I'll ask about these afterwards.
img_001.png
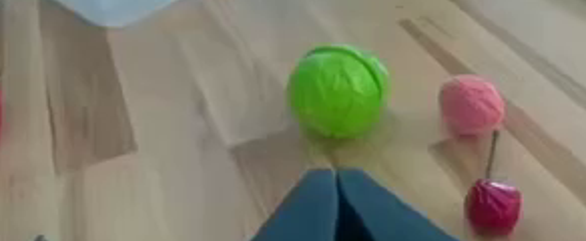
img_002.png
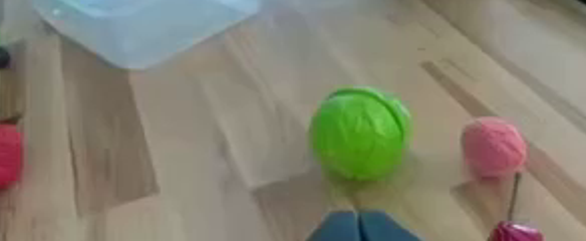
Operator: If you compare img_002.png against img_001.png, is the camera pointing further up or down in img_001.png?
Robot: Down.
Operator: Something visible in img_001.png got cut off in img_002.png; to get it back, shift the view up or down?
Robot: Down.
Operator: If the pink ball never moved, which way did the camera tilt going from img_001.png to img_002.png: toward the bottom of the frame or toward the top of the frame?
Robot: Toward the top of the frame.
